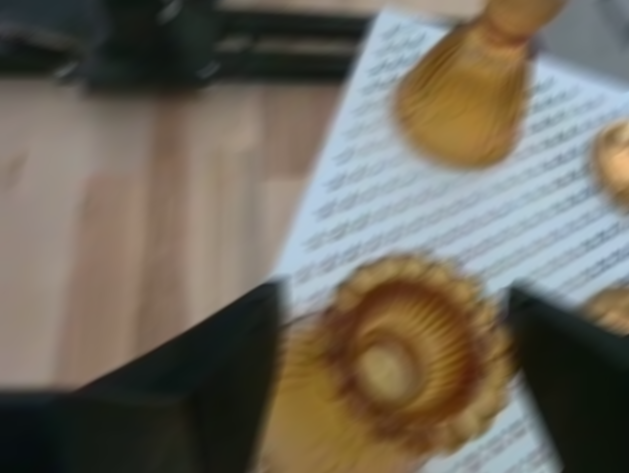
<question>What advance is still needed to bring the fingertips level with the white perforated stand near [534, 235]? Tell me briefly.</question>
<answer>Approx. 10.4 centimetres.</answer>
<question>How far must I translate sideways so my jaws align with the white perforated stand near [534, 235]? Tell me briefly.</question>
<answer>It's 7.6 centimetres right.</answer>
